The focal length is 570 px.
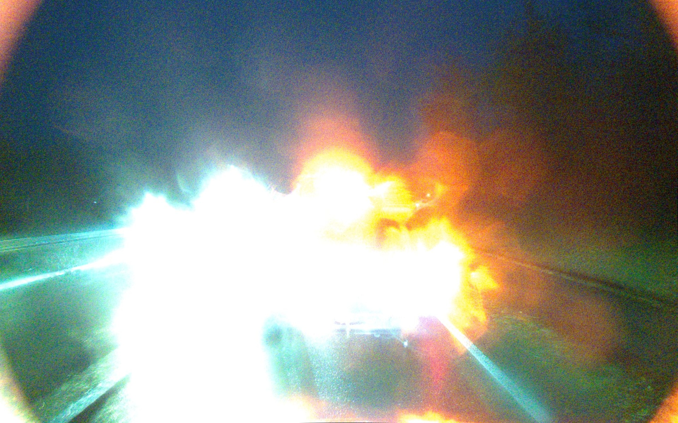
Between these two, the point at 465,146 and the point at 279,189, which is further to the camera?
the point at 465,146

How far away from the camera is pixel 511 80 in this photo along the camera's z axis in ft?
77.2

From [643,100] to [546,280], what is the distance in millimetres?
7308

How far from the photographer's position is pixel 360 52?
17.2 feet

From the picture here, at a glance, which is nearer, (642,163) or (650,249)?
(650,249)

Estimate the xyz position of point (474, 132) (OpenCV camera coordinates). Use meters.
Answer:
(7.90, -4.41, 34.78)

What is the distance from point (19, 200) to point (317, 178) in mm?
28798

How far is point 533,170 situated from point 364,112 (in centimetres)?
2146

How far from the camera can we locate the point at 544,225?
72.7 ft

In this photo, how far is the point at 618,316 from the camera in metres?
7.58

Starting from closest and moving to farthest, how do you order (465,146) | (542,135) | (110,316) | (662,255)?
(110,316) → (662,255) → (542,135) → (465,146)

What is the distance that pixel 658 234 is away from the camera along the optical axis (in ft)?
46.5

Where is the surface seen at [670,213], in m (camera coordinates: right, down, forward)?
(8.35, 0.14, 14.60)

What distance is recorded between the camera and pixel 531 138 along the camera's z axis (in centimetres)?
2455

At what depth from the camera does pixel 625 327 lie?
22.9 feet

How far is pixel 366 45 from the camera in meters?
5.15

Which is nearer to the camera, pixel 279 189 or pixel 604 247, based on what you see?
pixel 279 189

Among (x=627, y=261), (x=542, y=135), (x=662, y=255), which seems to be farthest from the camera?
(x=542, y=135)

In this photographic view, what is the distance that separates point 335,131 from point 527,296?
565 cm

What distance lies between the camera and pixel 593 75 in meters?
19.6

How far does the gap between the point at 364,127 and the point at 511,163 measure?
23.8 m

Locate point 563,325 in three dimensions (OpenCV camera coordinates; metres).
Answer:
(2.70, 1.39, 7.03)

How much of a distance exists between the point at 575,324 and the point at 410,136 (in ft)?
11.5
